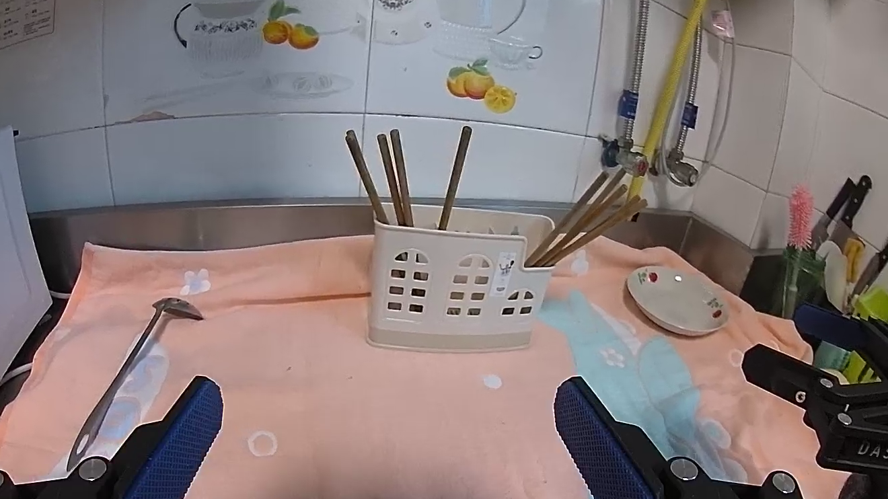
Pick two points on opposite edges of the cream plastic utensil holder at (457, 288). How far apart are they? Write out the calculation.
Physical span: about 15.4 cm
Opposite edges: (456, 350), (466, 208)
Span in pixels = sqrt((466 - 456)^2 + (350 - 208)^2) = 142 px
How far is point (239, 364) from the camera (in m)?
0.390
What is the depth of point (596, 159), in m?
0.569
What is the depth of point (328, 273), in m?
0.504
